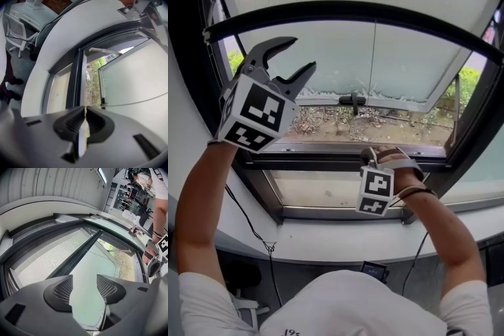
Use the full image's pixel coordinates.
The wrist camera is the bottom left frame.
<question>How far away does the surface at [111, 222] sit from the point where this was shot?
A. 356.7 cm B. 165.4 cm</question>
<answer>B</answer>
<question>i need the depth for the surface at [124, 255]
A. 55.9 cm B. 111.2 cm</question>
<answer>A</answer>
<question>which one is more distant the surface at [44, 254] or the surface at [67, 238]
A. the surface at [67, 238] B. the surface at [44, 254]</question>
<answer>A</answer>
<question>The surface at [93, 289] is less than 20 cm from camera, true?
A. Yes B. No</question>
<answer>B</answer>
